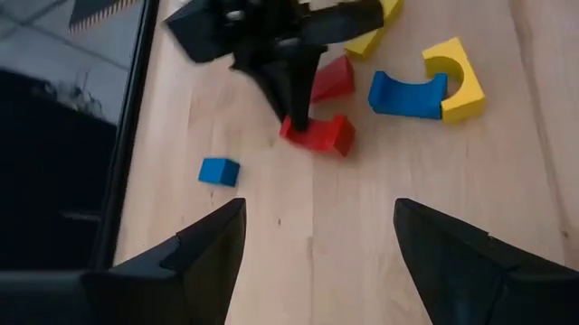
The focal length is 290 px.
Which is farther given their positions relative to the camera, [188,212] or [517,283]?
[188,212]

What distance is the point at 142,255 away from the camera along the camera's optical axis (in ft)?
0.217

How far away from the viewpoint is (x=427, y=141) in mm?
256

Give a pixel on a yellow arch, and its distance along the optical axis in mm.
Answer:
[458, 75], 245 mm

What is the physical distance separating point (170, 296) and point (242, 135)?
306 mm

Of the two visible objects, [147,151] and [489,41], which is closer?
[489,41]

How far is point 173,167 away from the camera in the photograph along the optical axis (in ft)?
1.296

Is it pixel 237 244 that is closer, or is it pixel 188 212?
pixel 237 244

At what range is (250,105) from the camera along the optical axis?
14.20 inches

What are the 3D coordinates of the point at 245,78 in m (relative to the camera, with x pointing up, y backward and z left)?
(0.112, -0.376, 0.059)

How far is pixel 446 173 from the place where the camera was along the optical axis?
24.3 centimetres

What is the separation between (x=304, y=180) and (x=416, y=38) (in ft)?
0.583

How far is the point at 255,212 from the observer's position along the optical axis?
31.8 cm

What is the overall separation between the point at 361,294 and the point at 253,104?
0.788 ft

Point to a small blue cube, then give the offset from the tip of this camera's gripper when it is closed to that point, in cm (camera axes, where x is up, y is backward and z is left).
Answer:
(218, 171), offset (1.3, -21.7, 9.2)

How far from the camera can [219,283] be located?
79mm

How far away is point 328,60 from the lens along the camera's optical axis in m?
0.325

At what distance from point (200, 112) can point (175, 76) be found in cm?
9.3

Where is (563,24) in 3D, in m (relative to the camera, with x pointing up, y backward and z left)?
(0.112, -0.231, -0.215)
